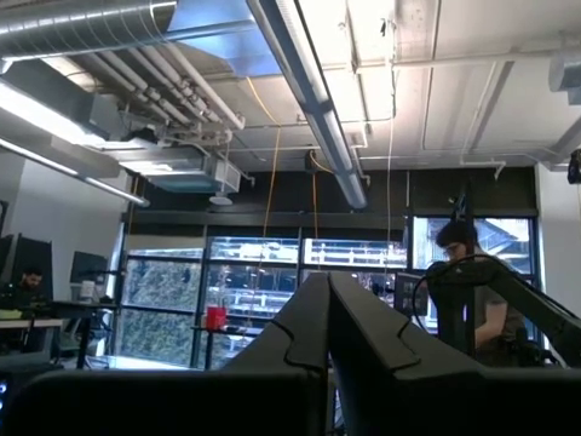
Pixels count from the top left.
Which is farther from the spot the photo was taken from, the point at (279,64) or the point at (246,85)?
point at (246,85)
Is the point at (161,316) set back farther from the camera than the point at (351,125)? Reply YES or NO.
YES
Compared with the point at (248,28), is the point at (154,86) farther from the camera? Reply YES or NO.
YES
